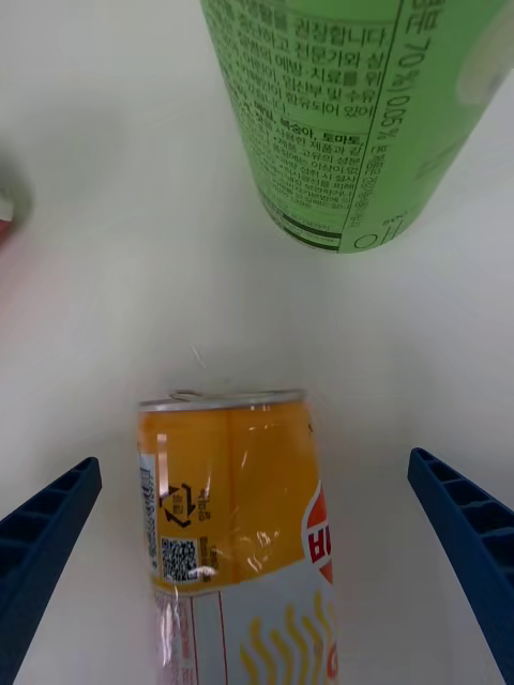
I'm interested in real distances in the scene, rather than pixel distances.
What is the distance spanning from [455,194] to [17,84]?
189mm

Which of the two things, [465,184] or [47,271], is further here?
[47,271]

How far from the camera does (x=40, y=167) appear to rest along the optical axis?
0.580ft

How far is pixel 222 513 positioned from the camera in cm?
10.3

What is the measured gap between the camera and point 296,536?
0.368 feet

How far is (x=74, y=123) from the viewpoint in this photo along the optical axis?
17.6 centimetres

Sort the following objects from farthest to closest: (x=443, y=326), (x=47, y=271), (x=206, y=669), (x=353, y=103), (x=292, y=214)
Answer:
(x=47, y=271)
(x=443, y=326)
(x=292, y=214)
(x=206, y=669)
(x=353, y=103)

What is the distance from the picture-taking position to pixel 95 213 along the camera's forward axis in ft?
0.562

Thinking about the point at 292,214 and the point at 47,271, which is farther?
the point at 47,271

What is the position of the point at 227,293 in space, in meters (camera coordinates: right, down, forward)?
(-0.011, -0.019, 0.161)

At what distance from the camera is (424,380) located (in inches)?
5.83

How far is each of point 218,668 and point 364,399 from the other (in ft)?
0.297

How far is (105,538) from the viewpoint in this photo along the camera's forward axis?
0.522 ft

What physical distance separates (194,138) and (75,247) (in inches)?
2.58

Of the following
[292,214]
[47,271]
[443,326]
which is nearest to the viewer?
[292,214]

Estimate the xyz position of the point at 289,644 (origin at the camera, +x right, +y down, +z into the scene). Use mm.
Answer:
(9, 77, 105)

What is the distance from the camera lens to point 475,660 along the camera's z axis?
0.454 feet

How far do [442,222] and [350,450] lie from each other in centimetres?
8.9

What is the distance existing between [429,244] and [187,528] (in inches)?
4.88

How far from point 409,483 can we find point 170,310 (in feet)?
0.353

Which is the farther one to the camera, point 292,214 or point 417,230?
point 417,230

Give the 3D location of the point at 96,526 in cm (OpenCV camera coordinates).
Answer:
(-6.1, 7.0, 16.0)

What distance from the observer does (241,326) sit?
15.9 cm
